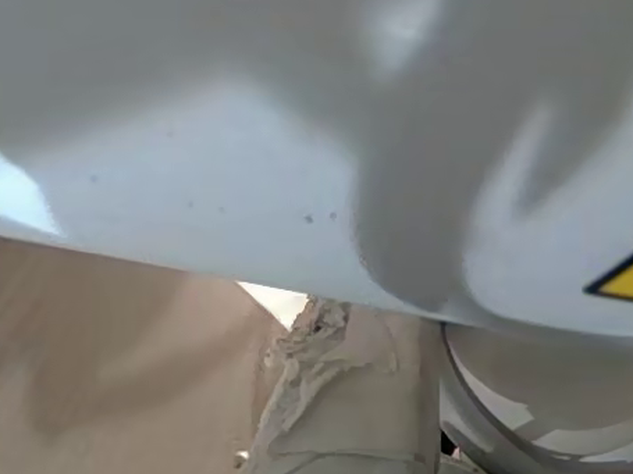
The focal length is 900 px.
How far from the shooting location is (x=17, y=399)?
0.207m

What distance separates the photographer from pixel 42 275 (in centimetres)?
22.6

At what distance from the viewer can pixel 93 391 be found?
0.724 ft

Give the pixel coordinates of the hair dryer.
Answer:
[578,39]

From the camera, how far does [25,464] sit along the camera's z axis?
0.202 m

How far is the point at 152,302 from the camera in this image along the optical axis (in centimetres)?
24.7

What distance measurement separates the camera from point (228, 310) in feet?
0.870
